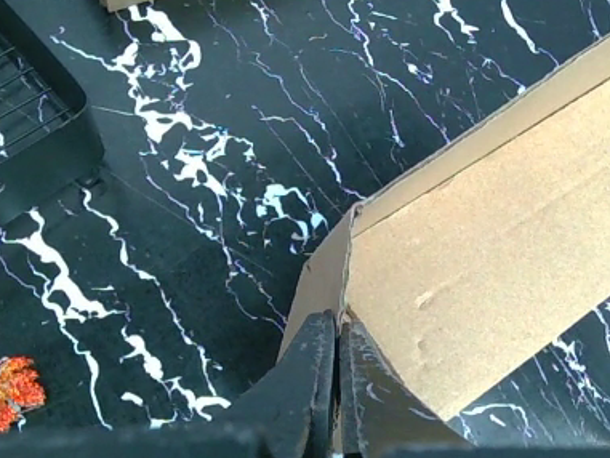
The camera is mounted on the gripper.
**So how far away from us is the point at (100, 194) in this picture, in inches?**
Its depth is about 14.7 inches.

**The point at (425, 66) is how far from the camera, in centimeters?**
It's about 43.0 centimeters away.

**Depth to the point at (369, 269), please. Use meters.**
The camera is 0.185 meters from the point at (369, 269).

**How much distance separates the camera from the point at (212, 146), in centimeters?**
39.2 centimeters or so.

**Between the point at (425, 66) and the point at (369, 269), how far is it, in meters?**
0.283 meters or so.

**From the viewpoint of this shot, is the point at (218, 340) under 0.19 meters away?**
no

